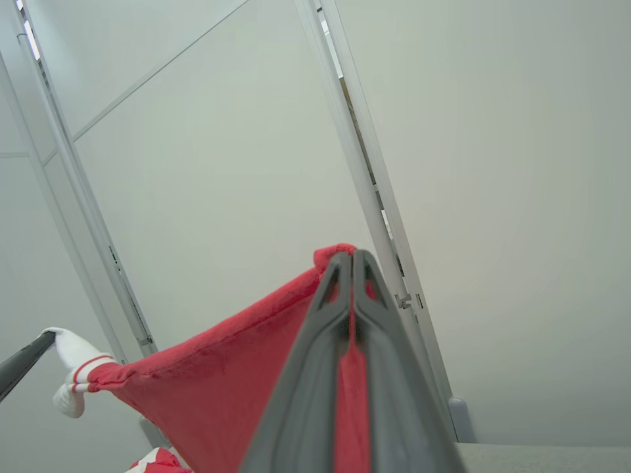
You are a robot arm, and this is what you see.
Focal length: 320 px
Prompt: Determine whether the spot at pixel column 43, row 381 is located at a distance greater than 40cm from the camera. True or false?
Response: True.

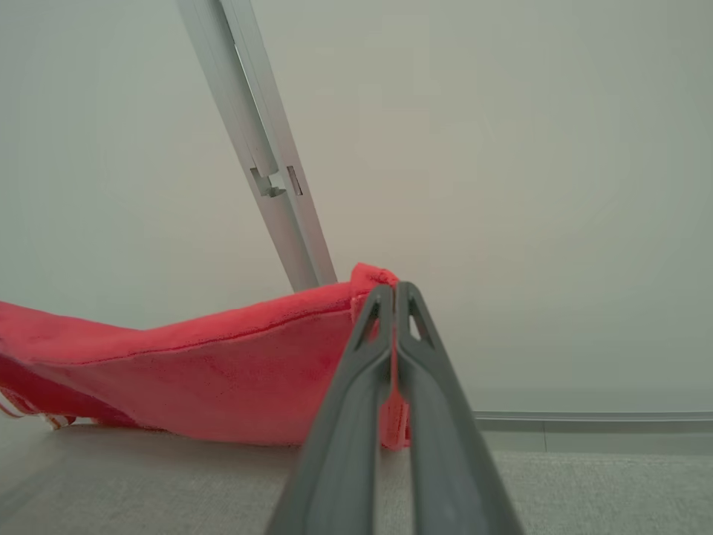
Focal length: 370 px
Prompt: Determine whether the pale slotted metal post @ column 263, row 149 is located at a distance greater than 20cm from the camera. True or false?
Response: True.

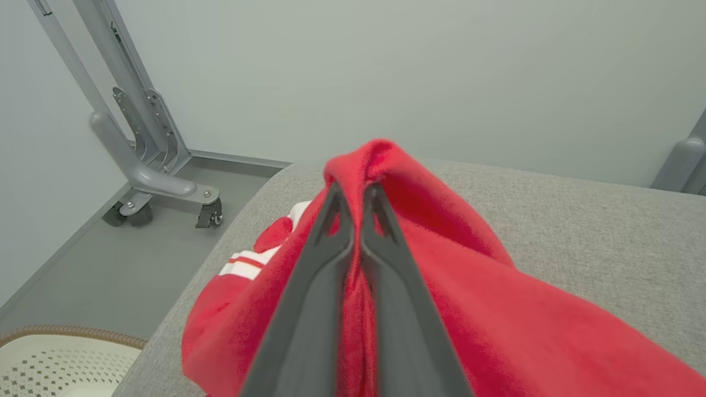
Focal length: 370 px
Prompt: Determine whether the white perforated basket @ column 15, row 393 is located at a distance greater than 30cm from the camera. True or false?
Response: True.

